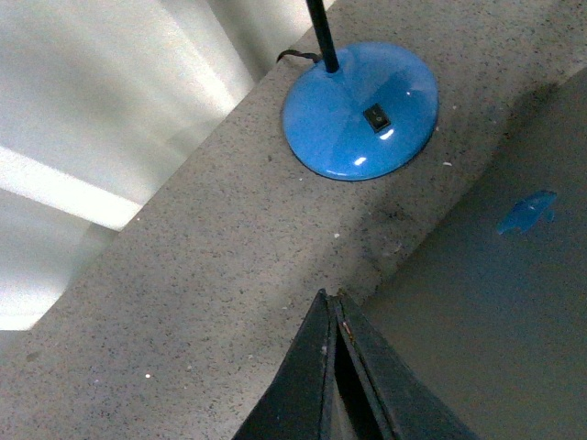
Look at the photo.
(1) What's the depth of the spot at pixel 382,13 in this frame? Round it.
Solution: 15 in
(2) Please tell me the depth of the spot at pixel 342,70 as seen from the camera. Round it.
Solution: 13 in
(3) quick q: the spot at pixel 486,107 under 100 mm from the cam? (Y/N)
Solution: N
